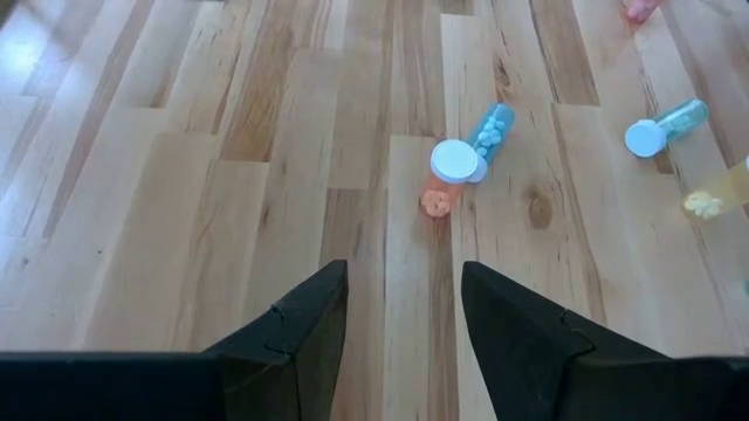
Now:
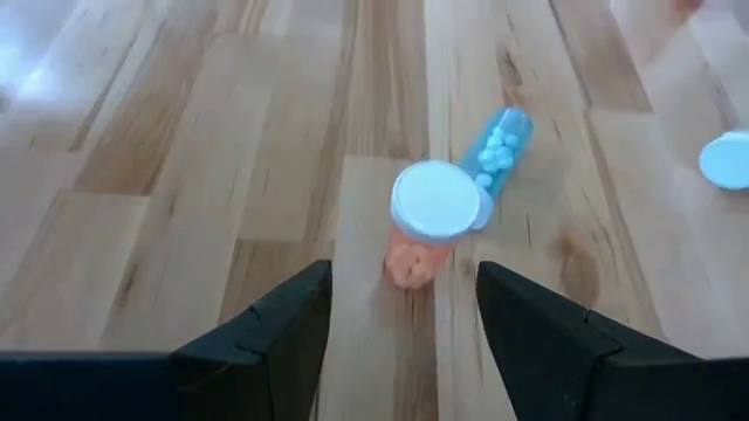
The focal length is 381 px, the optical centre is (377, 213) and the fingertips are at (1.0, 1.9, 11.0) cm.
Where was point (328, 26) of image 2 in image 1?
[371, 42]
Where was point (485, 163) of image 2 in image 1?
[482, 140]
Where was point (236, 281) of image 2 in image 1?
[330, 216]
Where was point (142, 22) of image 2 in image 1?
[241, 40]
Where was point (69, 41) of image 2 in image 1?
[194, 55]
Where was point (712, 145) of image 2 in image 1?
[631, 128]
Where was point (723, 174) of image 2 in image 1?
[639, 147]
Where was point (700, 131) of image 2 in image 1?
[630, 118]
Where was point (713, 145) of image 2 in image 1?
[632, 128]
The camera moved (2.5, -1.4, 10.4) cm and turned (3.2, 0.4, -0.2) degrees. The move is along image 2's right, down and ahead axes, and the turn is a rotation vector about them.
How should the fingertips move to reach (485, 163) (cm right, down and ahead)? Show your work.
Match in image 1: (482, 140)
Lens distortion: small
Corrected for the turn = (482, 140) rotated by (-3.2, -0.4, 0.2) degrees = (478, 162)
Disparity in x = 478 - 485 = -7 px, too small to triangulate
Depth by eye ≈ 18.2 cm
Right of the camera = (x - centre x) × depth / focal length = (485 - 377) × 18.2 / 381 = 5.2 cm
Down from the camera = (y - centre y) × depth / focal length = (163 - 213) × 18.2 / 381 = -2.4 cm
From the fingertips = (right, down, depth) - fingertips = (5.2, -2.4, 18.2) - (1.0, 1.9, 11.0) = (4.2, -4.3, 7.2) cm
If I closed now, would that point be between the fingertips? no
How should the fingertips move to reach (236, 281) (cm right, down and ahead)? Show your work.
Match in image 1: (330, 216)
Lens distortion: small
Corrected for the turn = (330, 216) rotated by (-3.2, -0.4, 0.2) degrees = (327, 237)
Disparity in x = 327 - 236 = 91 px
Pixels from centre = 327 - 377 = -50 px
Depth = (focal length × move right - pixels from centre × move ahead) / disparity = (381 × 2.5 - (-50) × 10.4) / 91 = (952.5 - (-520)) / 91 = 1472.5 / 91 = 16.2 cm
Right of the camera = (x - centre x) × depth / focal length = (236 - 377) × 16.2 / 381 = -6.0 cm
Down from the camera = (y - centre y) × depth / focal length = (281 - 213) × 16.2 / 381 = 2.9 cm
From the fingertips = (right, down, depth) - fingertips = (-6.0, 2.9, 16.2) - (1.0, 1.9, 11.0) = (-7.0, 1.0, 5.2) cm
If I closed now, would that point be between the fingertips? no
